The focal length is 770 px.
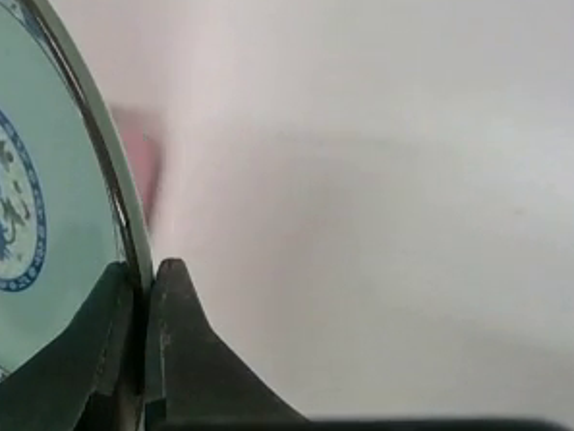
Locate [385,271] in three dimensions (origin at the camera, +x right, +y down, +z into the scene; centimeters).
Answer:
(4.3, 2.5, 35.4)

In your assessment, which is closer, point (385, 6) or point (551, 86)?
point (551, 86)

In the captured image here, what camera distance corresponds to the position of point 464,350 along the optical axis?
0.324 metres

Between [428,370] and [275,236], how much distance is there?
107 millimetres

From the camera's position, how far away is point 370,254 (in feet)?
1.184

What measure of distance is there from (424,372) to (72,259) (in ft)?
0.681

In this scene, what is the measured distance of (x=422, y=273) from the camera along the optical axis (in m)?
0.341

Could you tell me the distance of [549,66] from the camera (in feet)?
1.030

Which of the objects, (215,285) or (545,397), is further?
(215,285)

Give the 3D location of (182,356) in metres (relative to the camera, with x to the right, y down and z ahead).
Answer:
(-0.013, 0.017, 0.094)

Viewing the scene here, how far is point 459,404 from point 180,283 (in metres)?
0.223

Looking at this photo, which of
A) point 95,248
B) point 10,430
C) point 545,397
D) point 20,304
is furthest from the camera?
point 545,397

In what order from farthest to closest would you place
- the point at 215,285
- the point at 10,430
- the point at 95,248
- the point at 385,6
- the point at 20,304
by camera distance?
the point at 215,285 > the point at 385,6 > the point at 20,304 > the point at 95,248 > the point at 10,430

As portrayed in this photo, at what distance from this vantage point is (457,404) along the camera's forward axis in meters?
0.323

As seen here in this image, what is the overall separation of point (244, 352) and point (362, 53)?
0.541ft

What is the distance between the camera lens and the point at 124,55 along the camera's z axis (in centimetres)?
51.6

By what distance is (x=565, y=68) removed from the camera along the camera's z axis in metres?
0.310

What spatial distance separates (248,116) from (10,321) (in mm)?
262

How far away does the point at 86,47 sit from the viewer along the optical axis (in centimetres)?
55.2

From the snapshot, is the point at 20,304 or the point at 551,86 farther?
the point at 551,86

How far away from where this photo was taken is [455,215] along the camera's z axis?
13.17 inches

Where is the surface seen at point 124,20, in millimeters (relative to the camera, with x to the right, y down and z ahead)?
(-114, -137, 522)

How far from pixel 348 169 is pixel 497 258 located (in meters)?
0.086
